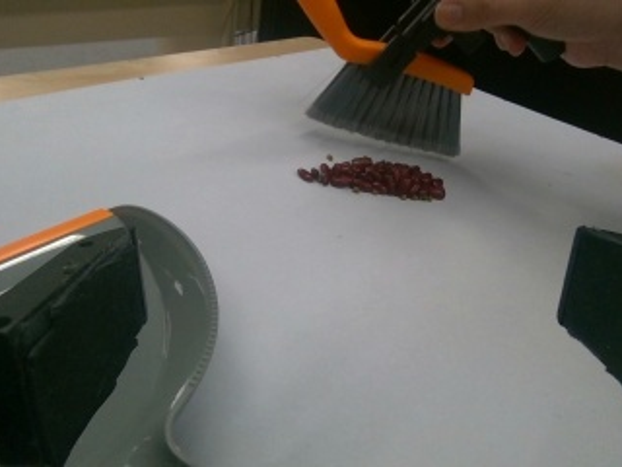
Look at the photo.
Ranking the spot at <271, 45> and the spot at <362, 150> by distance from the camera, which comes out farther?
the spot at <271, 45>
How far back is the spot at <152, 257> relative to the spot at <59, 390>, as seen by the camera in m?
0.159 m
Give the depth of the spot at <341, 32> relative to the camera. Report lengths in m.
0.329 m
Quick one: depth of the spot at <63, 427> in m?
0.063 m
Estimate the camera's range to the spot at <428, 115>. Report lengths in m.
0.362 m
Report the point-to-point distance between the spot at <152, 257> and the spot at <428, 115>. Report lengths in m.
0.258 m
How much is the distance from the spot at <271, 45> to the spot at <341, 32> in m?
0.342 m
